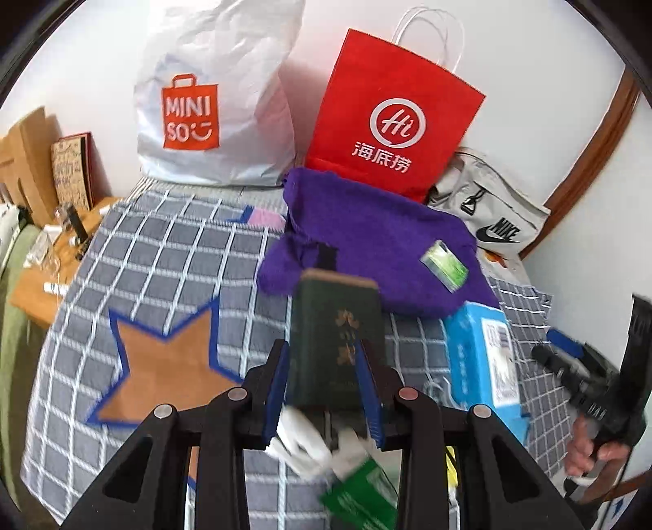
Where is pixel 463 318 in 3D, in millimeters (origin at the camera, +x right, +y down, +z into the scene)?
(181, 45, 282)

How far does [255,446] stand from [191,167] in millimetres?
349

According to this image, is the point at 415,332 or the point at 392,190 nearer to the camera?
the point at 415,332

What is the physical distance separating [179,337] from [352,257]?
0.234 metres

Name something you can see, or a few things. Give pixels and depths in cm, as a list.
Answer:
- dark green book (338,330): 20.3 cm

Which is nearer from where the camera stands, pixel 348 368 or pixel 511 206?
pixel 348 368

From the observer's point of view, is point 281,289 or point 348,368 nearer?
point 348,368

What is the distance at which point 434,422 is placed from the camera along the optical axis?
61 millimetres

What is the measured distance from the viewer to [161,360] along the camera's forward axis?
195 millimetres

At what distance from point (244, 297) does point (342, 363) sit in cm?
12.7

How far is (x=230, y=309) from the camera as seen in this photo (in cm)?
24.6

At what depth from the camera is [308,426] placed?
0.579ft

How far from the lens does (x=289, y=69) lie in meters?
0.313

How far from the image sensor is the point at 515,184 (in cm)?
38.6

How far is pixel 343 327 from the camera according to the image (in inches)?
8.10

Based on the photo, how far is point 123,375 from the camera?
0.562ft

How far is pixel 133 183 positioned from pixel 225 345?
56.6 cm

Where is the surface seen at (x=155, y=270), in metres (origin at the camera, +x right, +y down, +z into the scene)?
(-0.192, -0.014, 0.242)
